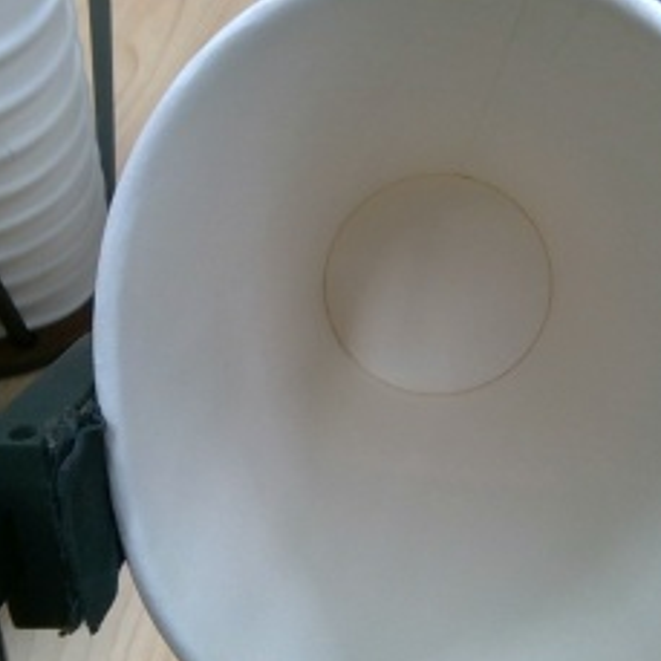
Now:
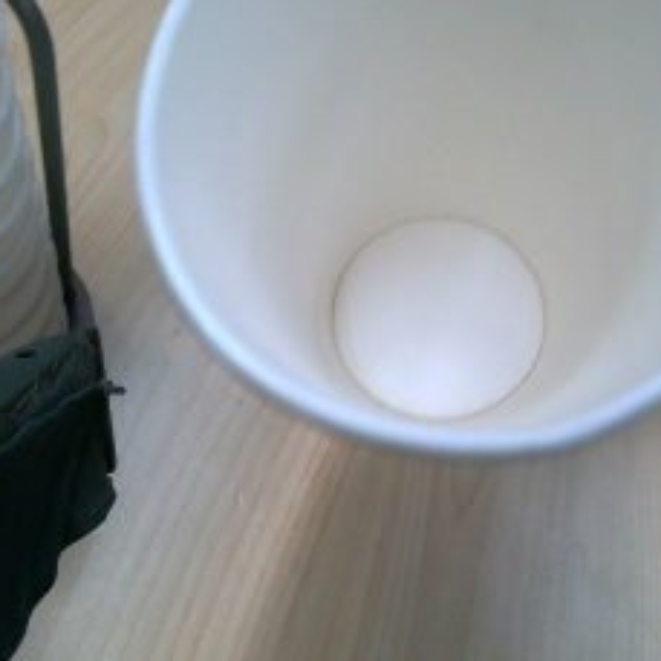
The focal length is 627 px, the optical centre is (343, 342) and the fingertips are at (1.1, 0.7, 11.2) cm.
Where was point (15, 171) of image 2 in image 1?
[76, 96]
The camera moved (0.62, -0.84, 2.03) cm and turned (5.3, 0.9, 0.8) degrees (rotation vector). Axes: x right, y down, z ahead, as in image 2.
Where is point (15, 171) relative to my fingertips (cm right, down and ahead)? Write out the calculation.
Same point in image 1: (76, 96)
Lens distortion: small
Without the rotation = (76, 96) rotated by (-5.3, -0.9, -0.8) degrees = (70, 163)
Parallax in x = 70 − 15 = 55 px
Pixels from centre = 70 − 343 = -273 px
Depth = (focal length × move right − pixels from centre × move ahead) ÷ parallax = (627 × 0.62 − (-273) × 2.03) ÷ 55 = (388.74 − (-554.19)) ÷ 55 = 942.93 ÷ 55 = 17.1 cm
Right of the camera = (x − centre x) × depth ÷ focal length = (15 − 343) × 17.1 ÷ 627 = -8.9 cm
Down from the camera = (y − centre y) × depth ÷ focal length = (171 − 342) × 17.1 ÷ 627 = -4.7 cm
From the fingertips = (right, down, depth) − fingertips = (-8.9, -4.7, 17.1) − (1.1, 0.7, 11.2) = (-10.0, -5.4, 5.9) cm
Between the fingers? no
